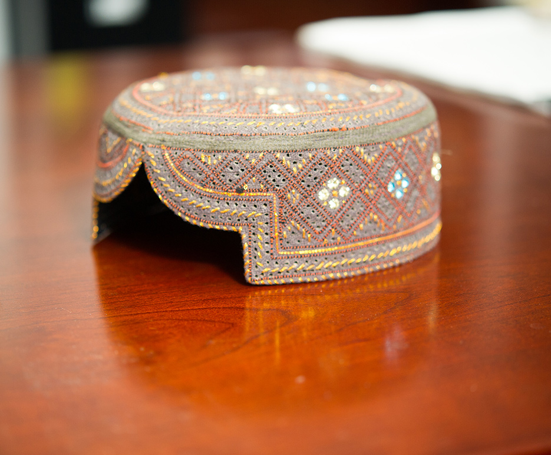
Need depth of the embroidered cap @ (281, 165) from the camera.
52.3 cm.

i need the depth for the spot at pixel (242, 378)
47.2 cm.

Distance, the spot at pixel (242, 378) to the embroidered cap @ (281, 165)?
11.3 cm.

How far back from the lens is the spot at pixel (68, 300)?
53.8 cm.

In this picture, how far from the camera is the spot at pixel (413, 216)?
56.3 cm.

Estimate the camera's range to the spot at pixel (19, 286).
55.5 cm.

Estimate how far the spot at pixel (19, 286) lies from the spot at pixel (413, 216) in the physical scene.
21.2 cm.

